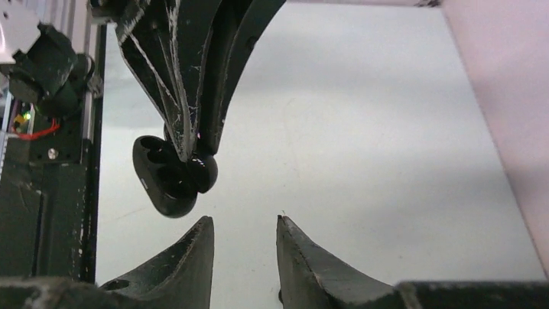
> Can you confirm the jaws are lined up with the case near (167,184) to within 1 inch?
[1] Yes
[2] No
[2] No
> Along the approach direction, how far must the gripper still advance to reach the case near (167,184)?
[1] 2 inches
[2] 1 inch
[1] 2 inches
